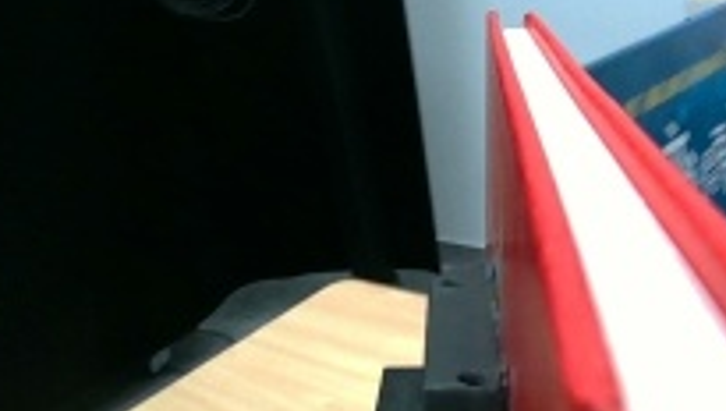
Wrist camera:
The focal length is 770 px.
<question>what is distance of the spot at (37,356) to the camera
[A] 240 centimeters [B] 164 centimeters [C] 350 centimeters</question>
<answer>B</answer>
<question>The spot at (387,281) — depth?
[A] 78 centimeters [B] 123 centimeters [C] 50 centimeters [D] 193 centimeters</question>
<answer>D</answer>
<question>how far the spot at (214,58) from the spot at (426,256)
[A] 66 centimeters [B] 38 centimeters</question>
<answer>A</answer>
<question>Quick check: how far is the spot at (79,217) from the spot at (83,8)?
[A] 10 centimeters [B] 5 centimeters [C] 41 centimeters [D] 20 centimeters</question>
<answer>C</answer>
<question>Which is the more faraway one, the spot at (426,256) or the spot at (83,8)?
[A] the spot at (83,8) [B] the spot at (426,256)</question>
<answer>B</answer>
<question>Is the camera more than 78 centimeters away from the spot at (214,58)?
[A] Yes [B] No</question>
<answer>A</answer>
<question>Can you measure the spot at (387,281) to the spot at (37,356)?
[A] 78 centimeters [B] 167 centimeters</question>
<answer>A</answer>
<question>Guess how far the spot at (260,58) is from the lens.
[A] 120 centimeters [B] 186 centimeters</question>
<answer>B</answer>
